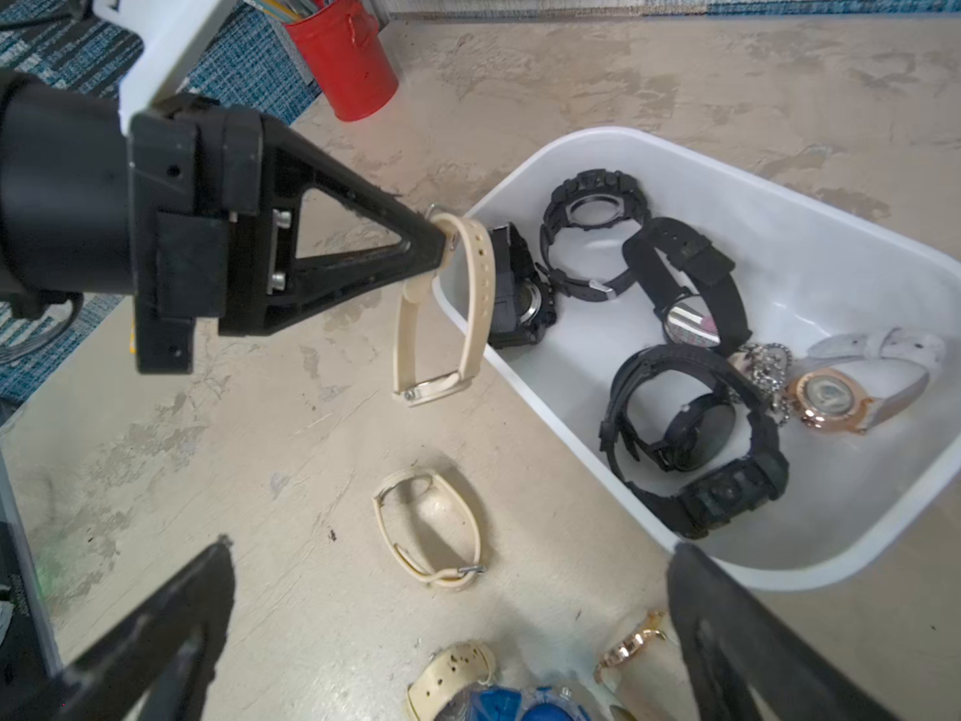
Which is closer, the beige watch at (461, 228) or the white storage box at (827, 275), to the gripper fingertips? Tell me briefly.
Looks like the beige watch.
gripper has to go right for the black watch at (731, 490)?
Yes
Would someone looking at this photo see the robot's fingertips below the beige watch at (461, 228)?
Yes.
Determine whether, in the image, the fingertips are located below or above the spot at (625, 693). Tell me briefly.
In the image, the fingertips are above the spot at (625, 693).
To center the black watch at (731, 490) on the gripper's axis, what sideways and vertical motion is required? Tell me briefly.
Move 112 mm right and 48 mm down.
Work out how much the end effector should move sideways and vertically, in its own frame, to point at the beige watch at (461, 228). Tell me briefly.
You'd move 3 mm right and 36 mm up.
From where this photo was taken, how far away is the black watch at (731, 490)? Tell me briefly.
I'd say 178 mm.
